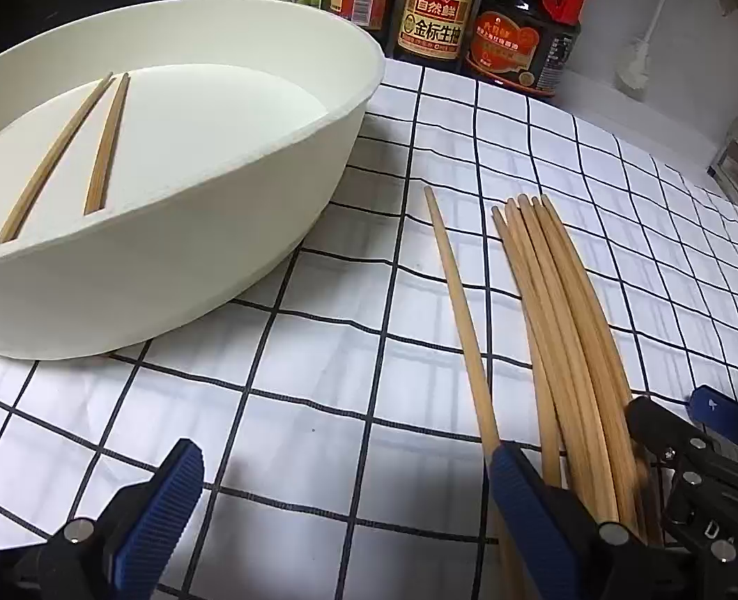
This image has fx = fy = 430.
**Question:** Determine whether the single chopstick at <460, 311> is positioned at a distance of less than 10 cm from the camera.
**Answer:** nope

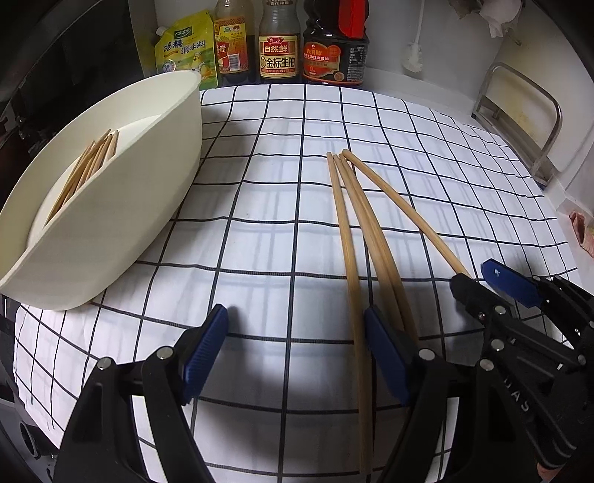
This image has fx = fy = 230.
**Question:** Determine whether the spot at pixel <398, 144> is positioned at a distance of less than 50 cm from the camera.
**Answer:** yep

